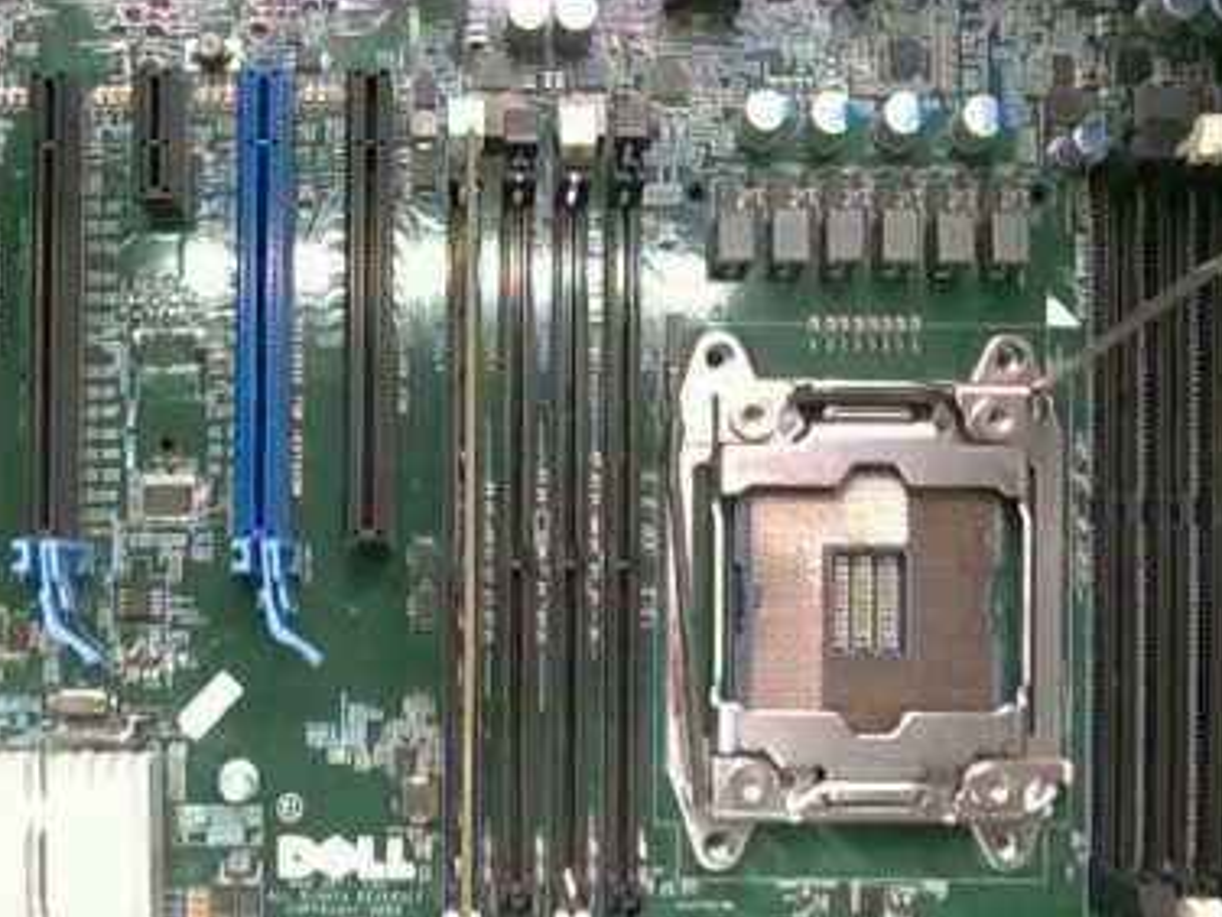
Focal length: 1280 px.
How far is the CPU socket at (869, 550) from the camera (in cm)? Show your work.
Physical span: about 8.4 cm
Edge pixels: (869, 382), (869, 821)
Apparent span = 821 - 382 = 439 px
Distance from the camera = focal length * physical span / apparent span = 1280 * 8.4 / 439 = 24.5 cm
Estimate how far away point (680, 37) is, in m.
0.250
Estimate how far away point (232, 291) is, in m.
0.251
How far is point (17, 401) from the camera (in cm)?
25.2
